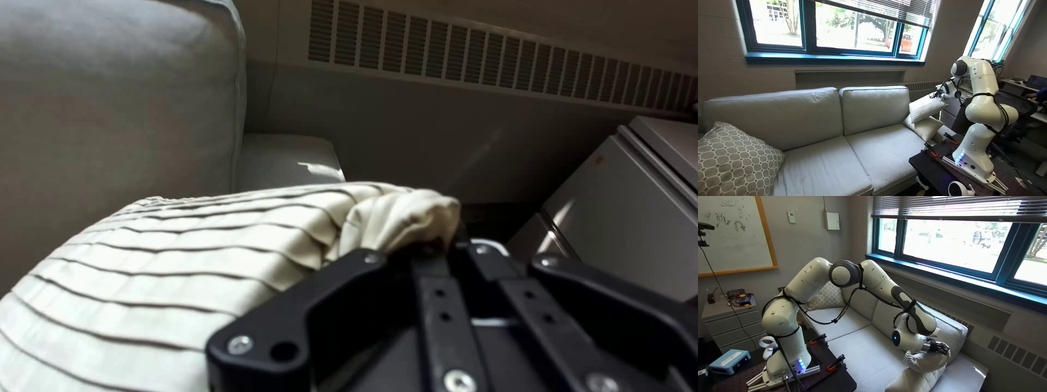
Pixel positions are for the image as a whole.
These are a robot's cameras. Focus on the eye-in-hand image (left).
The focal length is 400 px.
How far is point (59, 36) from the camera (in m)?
0.371
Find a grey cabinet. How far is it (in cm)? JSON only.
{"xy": [627, 207], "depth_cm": 95.1}
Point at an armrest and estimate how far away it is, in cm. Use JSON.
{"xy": [288, 155], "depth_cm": 75.3}
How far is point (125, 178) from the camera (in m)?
0.432
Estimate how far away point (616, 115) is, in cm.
112.2
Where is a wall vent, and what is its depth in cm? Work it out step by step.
Location: (436, 49)
Edges: (499, 86), (507, 36)
Span in pixels = sqrt((507 - 499)^2 + (86 - 36)^2) = 51 px
True span: about 11.0 cm
Depth = focal length * true span / span in pixels = 400 * 11.0 / 51 = 86.3 cm
